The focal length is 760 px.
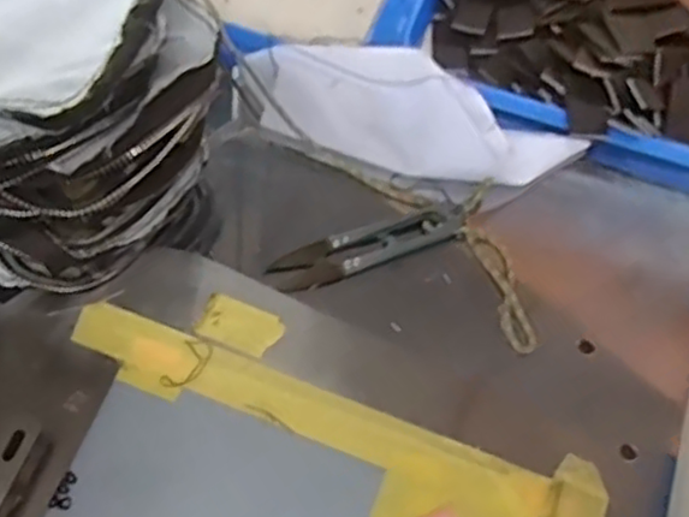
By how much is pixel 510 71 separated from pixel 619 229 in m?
0.11

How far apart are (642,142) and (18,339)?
0.34 m

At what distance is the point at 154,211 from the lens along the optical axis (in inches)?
14.68

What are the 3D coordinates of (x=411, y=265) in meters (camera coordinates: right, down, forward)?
(0.032, 0.006, 0.398)

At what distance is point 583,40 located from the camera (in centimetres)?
47.8

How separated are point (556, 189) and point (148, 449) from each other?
0.26m

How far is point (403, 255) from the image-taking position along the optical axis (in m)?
0.40

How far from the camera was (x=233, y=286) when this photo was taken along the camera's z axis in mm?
376

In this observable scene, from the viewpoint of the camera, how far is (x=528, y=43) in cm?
48.6

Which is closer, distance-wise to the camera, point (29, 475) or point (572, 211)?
point (29, 475)

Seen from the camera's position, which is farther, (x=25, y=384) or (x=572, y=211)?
(x=572, y=211)

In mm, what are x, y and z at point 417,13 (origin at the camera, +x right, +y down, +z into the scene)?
(39, -140, 486)

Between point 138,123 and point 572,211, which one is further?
point 572,211

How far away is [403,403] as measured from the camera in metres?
0.36

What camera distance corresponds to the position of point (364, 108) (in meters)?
0.43

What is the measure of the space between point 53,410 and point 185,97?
0.15m

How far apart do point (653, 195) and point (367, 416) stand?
207mm

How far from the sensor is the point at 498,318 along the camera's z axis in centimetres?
38.8

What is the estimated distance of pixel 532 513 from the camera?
0.33m

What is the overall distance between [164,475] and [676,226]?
0.30 m

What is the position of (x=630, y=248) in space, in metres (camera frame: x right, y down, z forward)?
(0.147, -0.002, 0.428)
